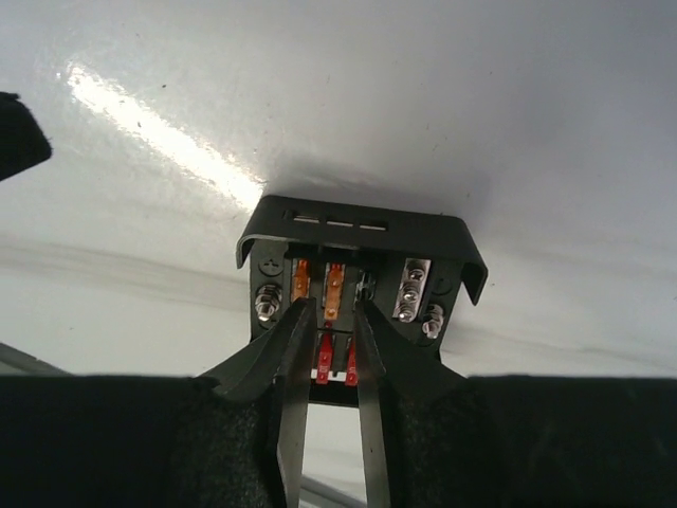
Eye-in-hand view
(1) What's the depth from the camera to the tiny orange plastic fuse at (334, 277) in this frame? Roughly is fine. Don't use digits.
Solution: Six inches.
